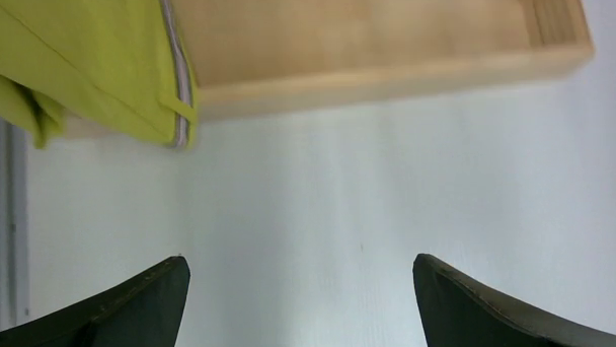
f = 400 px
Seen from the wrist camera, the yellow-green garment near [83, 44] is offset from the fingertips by 13.3cm left.
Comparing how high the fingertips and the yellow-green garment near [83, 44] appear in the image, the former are lower.
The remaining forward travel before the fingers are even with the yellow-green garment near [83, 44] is 15.2cm.
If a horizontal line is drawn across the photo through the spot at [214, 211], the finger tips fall below it.
